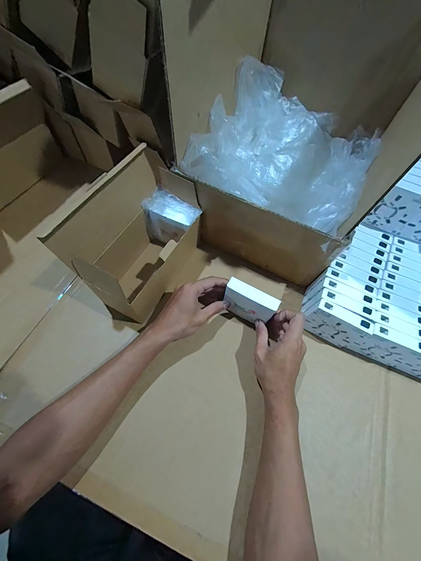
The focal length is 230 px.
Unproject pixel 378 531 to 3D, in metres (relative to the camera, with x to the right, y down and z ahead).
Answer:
(0.225, 0.336, 0.315)

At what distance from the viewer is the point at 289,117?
45.3cm

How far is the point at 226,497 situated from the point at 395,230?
0.518 m

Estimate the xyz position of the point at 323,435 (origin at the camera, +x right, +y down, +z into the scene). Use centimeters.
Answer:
(17.8, 24.3, 36.9)

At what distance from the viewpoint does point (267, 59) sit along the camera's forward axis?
443mm

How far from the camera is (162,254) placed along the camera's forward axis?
37.9 cm

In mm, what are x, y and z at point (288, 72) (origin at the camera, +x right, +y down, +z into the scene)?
(150, -398, 449)

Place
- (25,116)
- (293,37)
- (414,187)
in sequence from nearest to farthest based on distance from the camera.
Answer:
(414,187)
(293,37)
(25,116)

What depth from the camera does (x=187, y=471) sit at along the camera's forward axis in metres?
0.337

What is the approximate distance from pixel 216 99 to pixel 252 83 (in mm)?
104

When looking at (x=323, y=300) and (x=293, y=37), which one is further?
(x=293, y=37)

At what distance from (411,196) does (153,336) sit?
46.4cm

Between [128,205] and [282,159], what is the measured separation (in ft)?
0.887

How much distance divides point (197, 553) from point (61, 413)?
244mm

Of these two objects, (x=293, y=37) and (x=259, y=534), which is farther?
(x=293, y=37)

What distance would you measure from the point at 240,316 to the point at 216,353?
77 mm

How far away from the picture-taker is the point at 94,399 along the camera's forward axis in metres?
0.314

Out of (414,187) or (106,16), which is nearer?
(106,16)

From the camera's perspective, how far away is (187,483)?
33.0cm

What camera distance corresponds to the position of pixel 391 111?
42.4cm

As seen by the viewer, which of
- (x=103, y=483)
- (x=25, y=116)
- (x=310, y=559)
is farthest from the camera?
(x=25, y=116)

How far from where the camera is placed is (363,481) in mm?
342

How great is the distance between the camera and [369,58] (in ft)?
1.301
